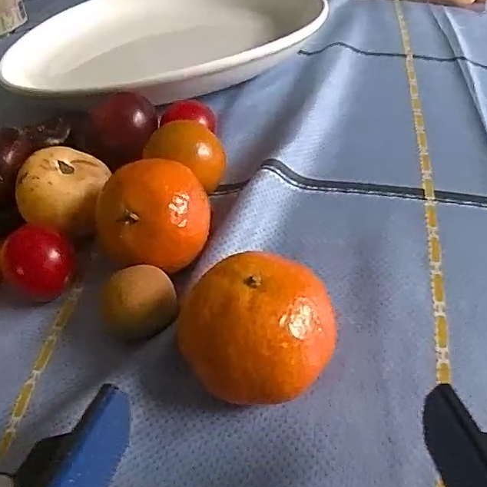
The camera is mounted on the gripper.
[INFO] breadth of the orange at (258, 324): 47 millimeters
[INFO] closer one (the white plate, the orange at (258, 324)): the orange
